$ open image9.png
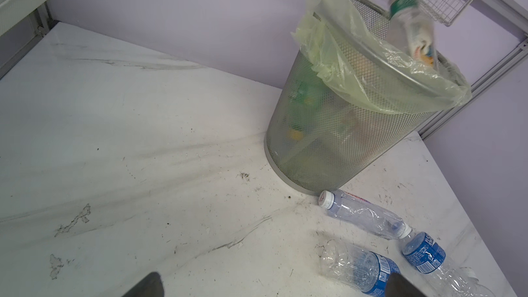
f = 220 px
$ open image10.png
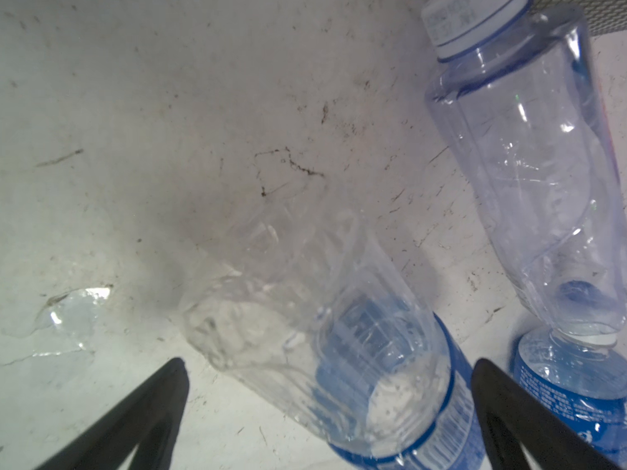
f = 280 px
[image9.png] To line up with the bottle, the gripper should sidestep right.
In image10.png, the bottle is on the right.
